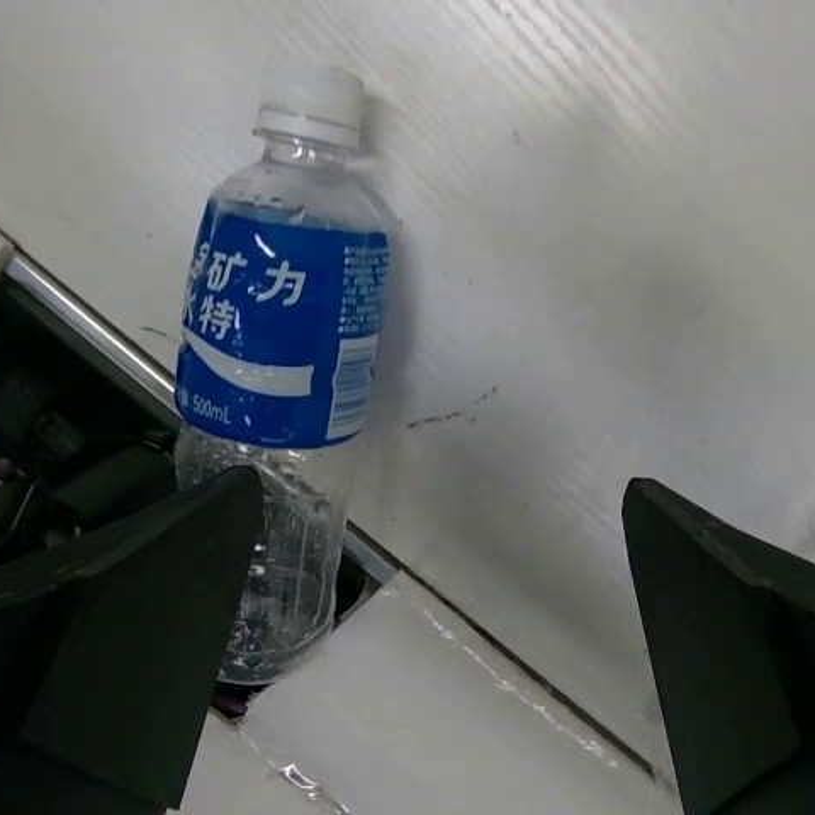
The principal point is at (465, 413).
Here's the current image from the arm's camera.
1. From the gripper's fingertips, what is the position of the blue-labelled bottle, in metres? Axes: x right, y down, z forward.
(-0.046, -0.047, 0.042)
